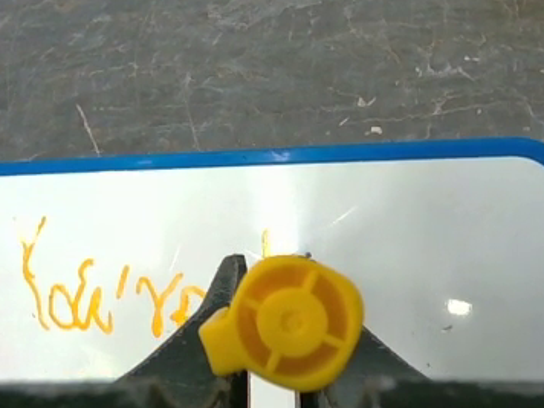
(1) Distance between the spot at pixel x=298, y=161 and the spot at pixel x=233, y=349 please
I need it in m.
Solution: 0.135
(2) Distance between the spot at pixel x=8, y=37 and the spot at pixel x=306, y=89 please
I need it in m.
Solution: 0.332
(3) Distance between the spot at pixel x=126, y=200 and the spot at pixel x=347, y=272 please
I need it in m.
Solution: 0.095
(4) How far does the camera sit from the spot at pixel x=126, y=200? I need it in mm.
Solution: 242
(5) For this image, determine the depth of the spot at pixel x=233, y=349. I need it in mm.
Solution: 80
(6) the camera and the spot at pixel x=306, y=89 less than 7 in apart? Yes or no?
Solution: No
